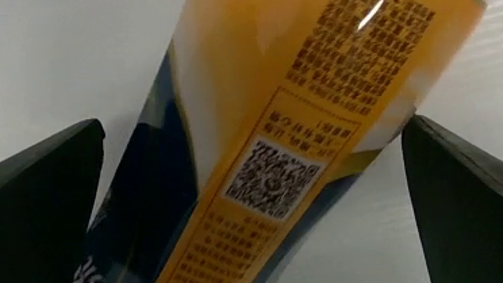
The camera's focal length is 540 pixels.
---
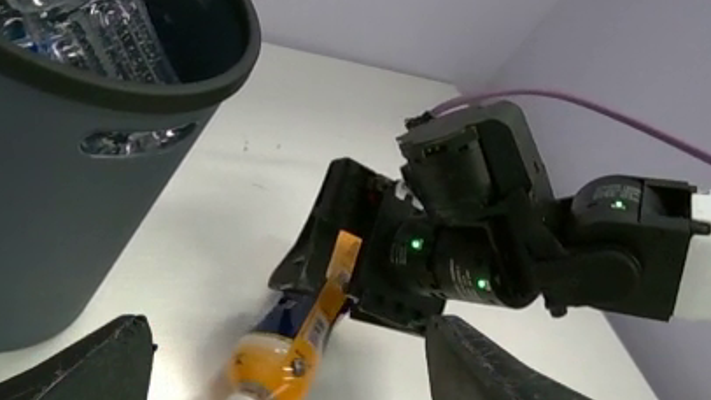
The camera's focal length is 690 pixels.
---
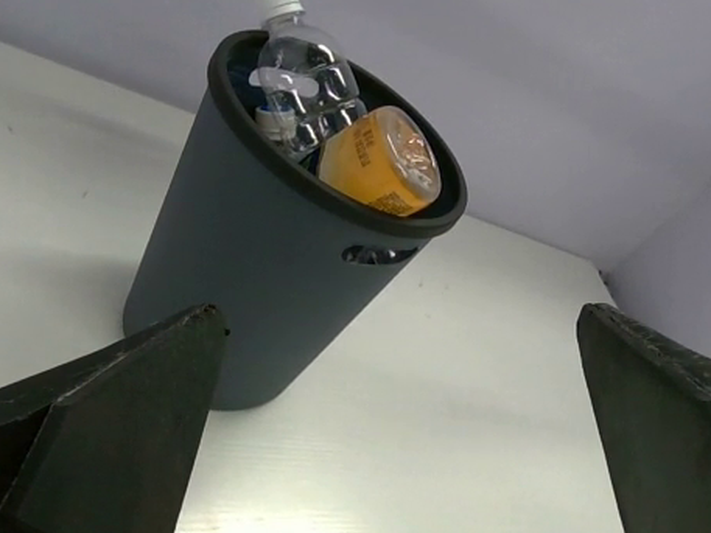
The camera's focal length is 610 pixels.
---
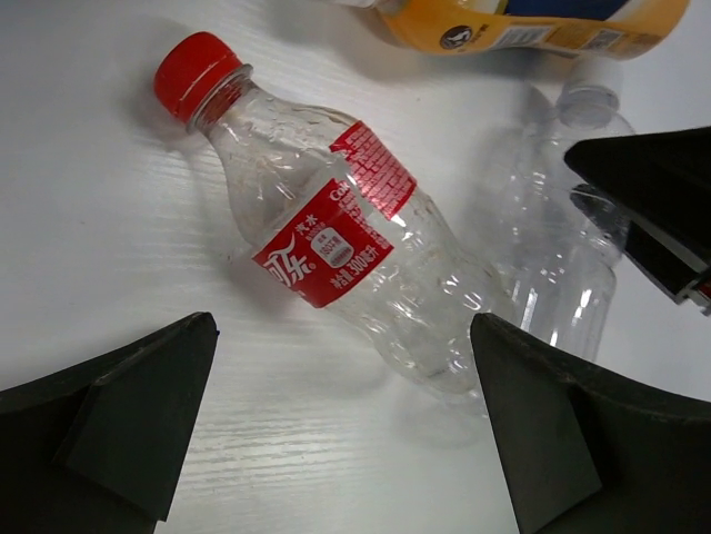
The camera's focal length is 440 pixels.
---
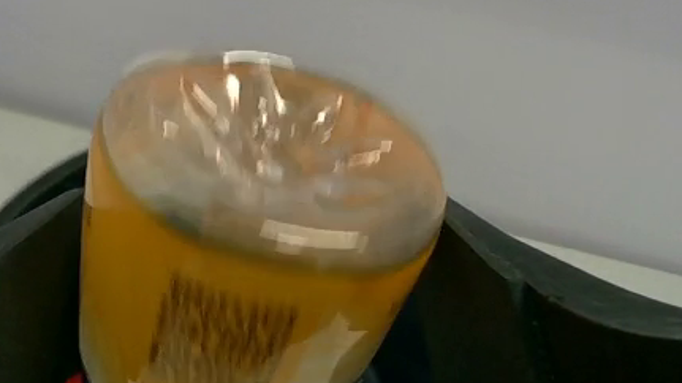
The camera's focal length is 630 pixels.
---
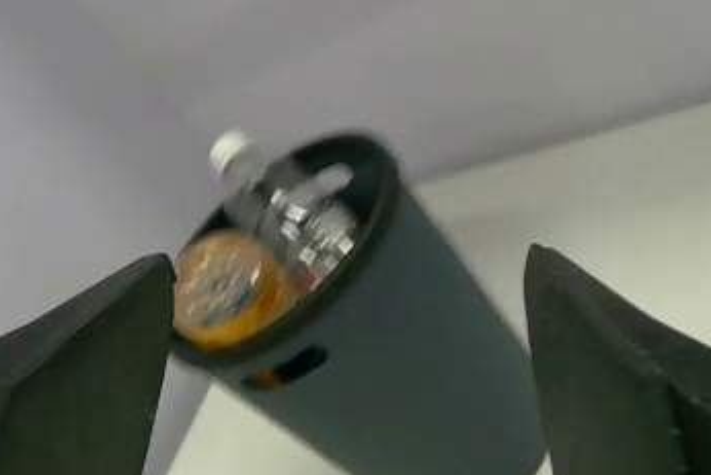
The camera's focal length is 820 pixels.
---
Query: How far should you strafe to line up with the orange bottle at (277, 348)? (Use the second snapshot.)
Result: Left by 0.018 metres
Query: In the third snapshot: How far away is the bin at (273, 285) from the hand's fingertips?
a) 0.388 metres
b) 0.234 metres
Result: b
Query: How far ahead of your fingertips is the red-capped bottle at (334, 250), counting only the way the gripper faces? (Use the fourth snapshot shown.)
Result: 0.012 metres
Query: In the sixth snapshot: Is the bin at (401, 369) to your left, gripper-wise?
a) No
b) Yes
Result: a
